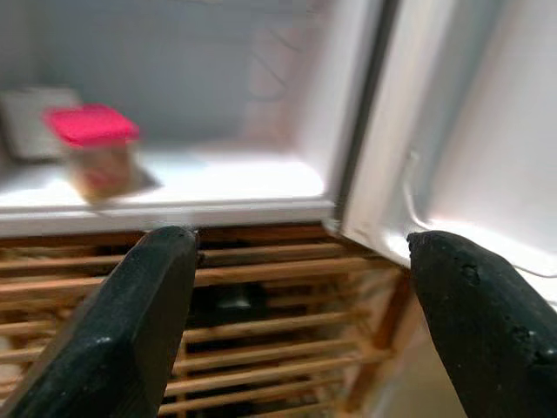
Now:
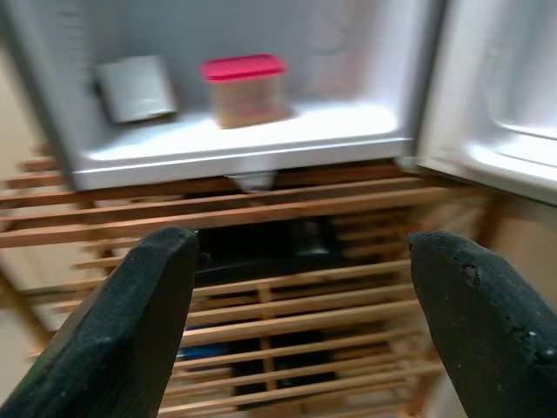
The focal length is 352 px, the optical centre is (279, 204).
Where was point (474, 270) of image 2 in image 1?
on the gripper
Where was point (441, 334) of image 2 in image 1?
on the gripper
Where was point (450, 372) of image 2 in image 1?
on the gripper
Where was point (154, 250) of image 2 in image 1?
on the gripper
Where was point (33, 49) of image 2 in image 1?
out of view
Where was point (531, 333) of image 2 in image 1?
on the gripper
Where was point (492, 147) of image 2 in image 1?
hidden
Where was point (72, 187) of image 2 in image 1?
out of view
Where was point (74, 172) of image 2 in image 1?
out of view
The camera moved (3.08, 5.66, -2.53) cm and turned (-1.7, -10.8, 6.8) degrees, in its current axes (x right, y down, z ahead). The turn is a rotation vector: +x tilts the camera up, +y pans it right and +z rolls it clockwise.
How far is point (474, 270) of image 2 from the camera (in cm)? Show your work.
Match in image 1: it moves with the camera, so can't triangulate
Depth by eye ~ 7.1 cm
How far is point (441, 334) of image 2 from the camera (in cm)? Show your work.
Match in image 1: it moves with the camera, so can't triangulate
Depth by eye ~ 8.5 cm
